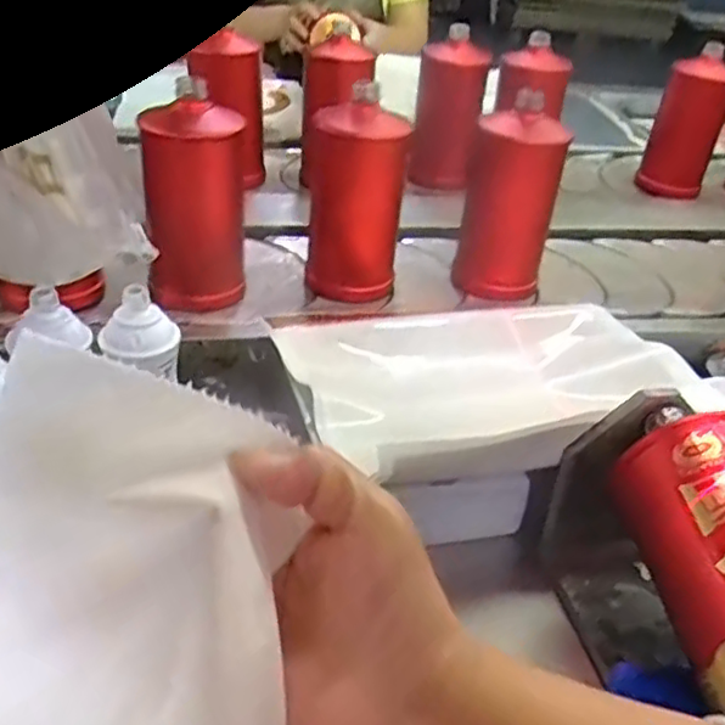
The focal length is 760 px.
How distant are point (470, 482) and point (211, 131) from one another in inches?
14.08

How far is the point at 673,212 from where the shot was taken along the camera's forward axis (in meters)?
1.073

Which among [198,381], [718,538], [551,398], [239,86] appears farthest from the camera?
[239,86]

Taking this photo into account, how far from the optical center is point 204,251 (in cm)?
67.2

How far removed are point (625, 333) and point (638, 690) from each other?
332mm

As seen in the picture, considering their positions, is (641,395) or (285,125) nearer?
(641,395)

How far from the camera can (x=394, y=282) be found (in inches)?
30.79

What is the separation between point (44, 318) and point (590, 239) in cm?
66.2

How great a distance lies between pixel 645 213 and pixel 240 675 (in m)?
0.988

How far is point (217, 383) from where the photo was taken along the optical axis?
0.656 m

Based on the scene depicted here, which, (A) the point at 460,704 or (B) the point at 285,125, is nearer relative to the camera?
(A) the point at 460,704

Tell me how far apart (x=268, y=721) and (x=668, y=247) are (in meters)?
0.800

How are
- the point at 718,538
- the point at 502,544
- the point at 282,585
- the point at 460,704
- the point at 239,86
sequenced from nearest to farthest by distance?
the point at 460,704 → the point at 282,585 → the point at 718,538 → the point at 502,544 → the point at 239,86

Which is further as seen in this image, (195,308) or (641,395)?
(195,308)

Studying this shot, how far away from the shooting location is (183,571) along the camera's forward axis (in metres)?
0.233

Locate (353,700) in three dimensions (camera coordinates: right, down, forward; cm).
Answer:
(-0.3, 10.8, 24.2)

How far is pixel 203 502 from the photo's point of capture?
0.767 feet

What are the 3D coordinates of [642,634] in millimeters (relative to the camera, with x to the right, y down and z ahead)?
(163, 158, 440)

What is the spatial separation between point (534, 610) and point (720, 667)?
157 mm

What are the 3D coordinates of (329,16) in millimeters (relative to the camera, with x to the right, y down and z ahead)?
(-58, -596, 1305)

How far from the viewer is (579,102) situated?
157.2cm

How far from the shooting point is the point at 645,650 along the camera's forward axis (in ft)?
1.411

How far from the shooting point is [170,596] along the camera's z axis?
23.4 cm
